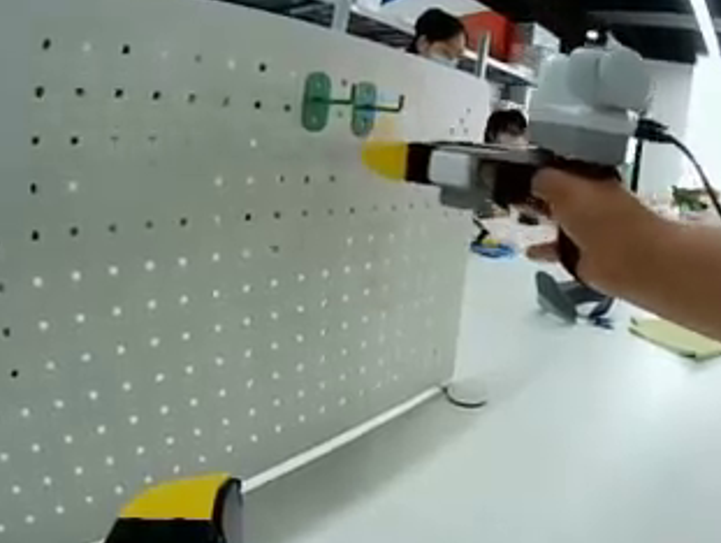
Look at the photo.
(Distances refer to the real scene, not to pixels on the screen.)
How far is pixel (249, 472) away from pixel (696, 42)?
approx 5922 mm

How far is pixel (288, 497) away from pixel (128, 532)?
approx 335 mm

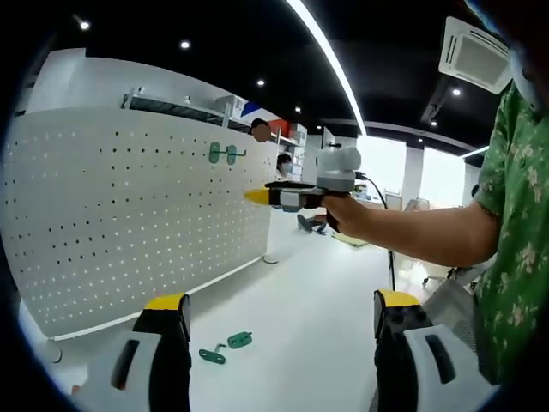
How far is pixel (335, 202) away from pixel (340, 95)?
approx 4145 mm

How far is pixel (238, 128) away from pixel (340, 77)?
approx 1982 mm

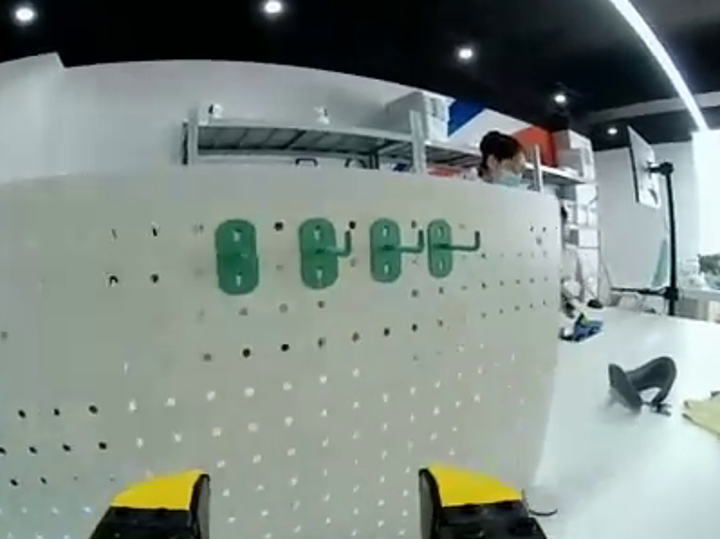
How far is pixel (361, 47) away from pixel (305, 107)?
approx 727 mm

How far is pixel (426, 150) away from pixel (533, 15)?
approx 1604 mm

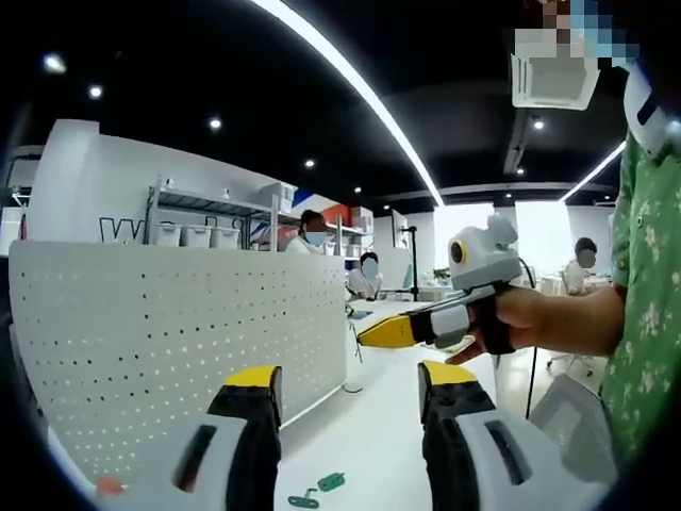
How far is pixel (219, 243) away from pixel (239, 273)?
approx 2018 mm

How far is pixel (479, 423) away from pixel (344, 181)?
approx 4914 mm

